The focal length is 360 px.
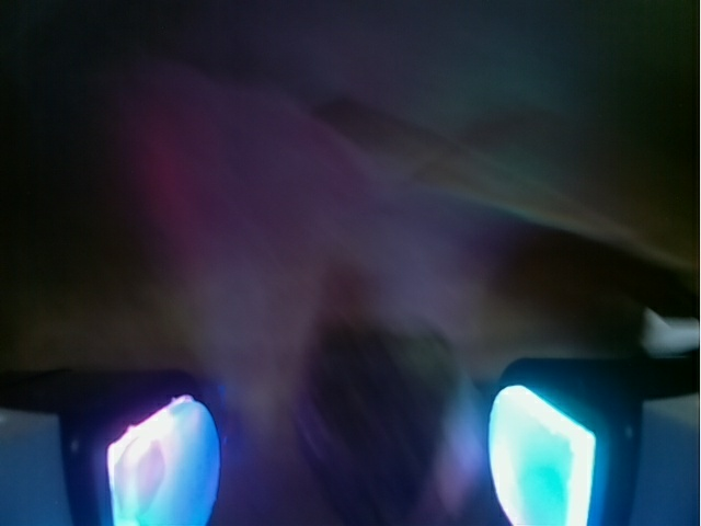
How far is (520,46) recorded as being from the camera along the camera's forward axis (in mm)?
82

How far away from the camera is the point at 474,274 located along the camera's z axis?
7.9cm

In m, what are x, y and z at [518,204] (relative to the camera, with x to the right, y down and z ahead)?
(0.042, -0.015, 0.081)

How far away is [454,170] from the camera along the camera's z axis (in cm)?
8.1

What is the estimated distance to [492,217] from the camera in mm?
80

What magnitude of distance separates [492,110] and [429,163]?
2.0 cm

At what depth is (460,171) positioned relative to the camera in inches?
3.17

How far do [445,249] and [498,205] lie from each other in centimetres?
1.6

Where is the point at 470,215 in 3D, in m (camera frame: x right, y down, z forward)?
(0.031, -0.012, 0.080)

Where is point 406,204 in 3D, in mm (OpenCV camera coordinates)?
(16, -14, 79)

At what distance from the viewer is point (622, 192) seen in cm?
8.3

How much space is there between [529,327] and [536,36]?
69 mm

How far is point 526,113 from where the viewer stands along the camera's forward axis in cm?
8.2

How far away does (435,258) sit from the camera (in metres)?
0.079

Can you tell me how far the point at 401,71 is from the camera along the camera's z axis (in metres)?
0.081

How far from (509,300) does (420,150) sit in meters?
0.039

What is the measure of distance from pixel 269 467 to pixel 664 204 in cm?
11.2
